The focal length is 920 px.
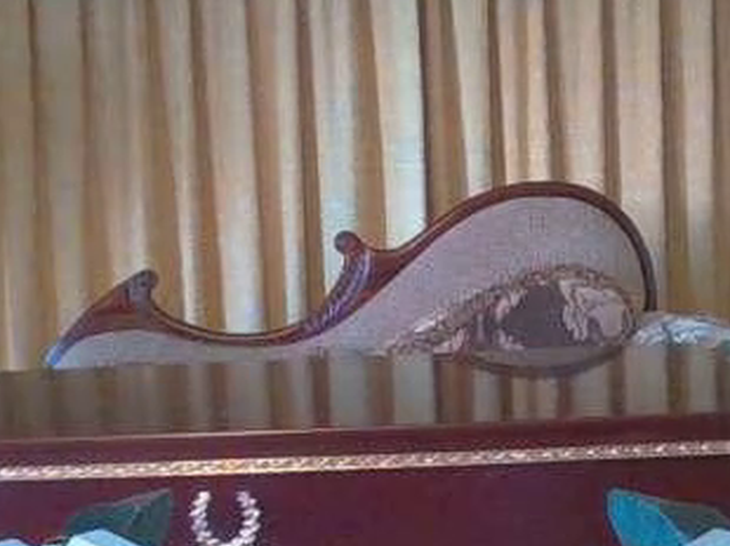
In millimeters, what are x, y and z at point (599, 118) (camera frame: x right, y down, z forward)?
(769, -507, 3056)

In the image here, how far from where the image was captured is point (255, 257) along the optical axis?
3.047m

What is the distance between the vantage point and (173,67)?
3028 mm

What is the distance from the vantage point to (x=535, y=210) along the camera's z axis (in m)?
2.481

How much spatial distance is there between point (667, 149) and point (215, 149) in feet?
4.877

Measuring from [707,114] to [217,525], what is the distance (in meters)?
2.603

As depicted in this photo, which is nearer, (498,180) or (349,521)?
(349,521)

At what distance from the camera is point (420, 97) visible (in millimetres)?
2990

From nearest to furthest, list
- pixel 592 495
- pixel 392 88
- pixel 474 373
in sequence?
1. pixel 592 495
2. pixel 474 373
3. pixel 392 88

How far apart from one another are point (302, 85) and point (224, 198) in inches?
17.74

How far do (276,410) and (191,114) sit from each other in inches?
86.61

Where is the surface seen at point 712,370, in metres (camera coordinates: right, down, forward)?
(0.409, 0.116, 1.088)

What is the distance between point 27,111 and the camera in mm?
3048

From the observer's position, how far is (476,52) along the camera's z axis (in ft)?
9.964

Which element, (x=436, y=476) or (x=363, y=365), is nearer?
(x=436, y=476)

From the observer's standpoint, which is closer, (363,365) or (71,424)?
(71,424)

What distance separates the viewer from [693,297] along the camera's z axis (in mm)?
3077

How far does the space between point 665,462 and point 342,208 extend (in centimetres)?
222.1

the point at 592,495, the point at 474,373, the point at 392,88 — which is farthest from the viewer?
the point at 392,88

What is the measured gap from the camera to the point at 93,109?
9.984 feet

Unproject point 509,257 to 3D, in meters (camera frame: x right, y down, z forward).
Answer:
(0.379, -0.039, 2.432)

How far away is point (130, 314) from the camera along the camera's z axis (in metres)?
2.514

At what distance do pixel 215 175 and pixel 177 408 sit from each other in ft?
6.896
